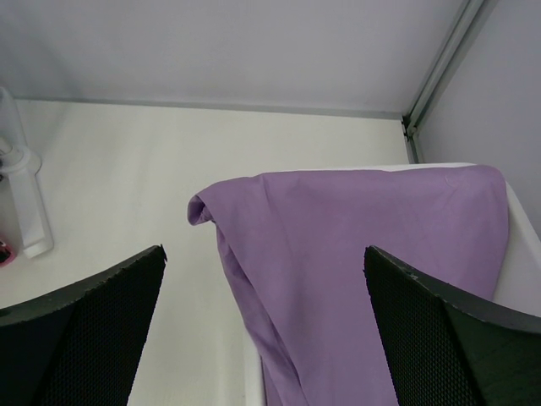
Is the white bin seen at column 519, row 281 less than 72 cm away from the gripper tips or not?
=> Yes
